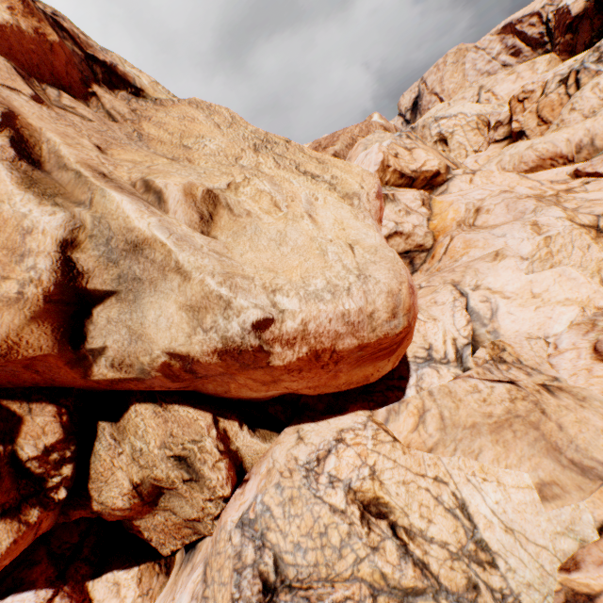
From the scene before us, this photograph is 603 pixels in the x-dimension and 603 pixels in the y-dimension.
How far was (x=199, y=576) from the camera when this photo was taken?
22.9 ft

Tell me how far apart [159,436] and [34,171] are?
248 inches

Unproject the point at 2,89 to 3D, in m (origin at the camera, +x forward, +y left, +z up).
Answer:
(7.06, 7.01, 4.98)

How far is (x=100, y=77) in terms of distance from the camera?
11.9 metres

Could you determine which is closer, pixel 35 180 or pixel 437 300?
pixel 35 180

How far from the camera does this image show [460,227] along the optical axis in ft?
43.8

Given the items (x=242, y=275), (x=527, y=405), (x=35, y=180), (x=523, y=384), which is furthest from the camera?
(x=523, y=384)

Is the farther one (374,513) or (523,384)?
(523,384)

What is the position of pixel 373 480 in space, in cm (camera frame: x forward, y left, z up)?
(665, -159, -396)

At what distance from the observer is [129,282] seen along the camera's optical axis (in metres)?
5.62

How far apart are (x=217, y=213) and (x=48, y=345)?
13.5 feet

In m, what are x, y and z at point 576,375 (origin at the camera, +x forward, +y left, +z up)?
(7.93, -7.23, -1.95)

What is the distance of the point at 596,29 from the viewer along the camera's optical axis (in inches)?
2152

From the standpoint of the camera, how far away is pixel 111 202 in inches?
212

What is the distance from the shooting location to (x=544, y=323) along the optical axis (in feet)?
30.9

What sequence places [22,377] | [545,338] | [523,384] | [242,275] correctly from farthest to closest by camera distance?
[545,338] > [523,384] > [22,377] > [242,275]

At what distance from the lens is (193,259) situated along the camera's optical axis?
197 inches

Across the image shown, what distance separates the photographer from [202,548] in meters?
9.48

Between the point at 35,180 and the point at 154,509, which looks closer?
the point at 35,180

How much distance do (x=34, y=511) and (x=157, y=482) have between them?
7.82 ft

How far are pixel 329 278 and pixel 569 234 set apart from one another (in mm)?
9745

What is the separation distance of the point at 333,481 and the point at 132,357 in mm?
4932

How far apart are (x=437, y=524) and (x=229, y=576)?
4.44 m
